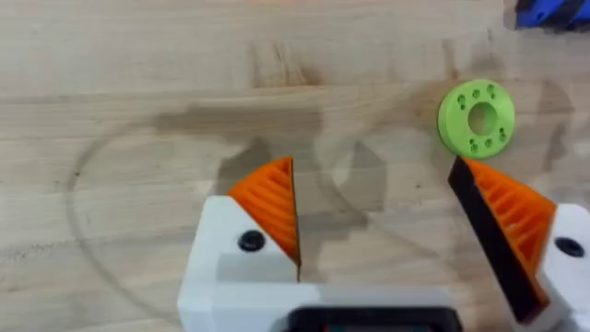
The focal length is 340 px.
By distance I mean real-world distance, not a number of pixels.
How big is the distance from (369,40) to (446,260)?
0.292 m

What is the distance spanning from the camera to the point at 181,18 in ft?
1.189

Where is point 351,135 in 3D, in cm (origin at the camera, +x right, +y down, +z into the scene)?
(7.2, -4.2, 40.8)

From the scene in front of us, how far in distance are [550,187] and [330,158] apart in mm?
307

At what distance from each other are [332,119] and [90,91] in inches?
10.29

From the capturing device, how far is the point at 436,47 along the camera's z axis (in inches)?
15.81

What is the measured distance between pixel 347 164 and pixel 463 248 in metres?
0.192

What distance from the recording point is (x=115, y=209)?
366 mm

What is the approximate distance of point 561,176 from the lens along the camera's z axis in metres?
0.451

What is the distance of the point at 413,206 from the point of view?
0.422 meters

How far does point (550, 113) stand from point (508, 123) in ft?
0.261

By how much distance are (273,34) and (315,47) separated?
1.95 inches

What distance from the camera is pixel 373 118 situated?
1.338ft

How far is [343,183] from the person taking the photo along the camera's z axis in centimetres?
40.5

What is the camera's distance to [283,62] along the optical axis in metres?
0.377

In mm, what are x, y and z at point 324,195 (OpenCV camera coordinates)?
(38, 32, 402)

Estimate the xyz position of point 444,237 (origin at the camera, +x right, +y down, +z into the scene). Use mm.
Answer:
(196, 87, 431)

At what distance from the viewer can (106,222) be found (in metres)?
0.367
